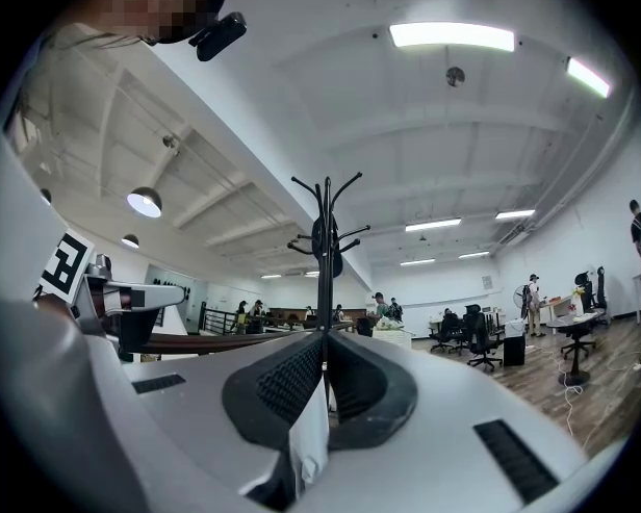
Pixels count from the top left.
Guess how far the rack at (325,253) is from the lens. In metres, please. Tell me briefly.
Roughly 0.53 m from the viewpoint.
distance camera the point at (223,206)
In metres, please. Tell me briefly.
3.59 m.
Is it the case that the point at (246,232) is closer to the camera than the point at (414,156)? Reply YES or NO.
NO
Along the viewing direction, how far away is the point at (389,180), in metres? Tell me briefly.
Approximately 2.81 m.
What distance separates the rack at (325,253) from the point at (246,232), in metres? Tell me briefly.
Somewhere around 4.56 m.
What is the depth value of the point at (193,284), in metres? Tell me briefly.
Close to 5.12 m.
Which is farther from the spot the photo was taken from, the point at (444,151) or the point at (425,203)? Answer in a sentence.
The point at (425,203) is the farther one.
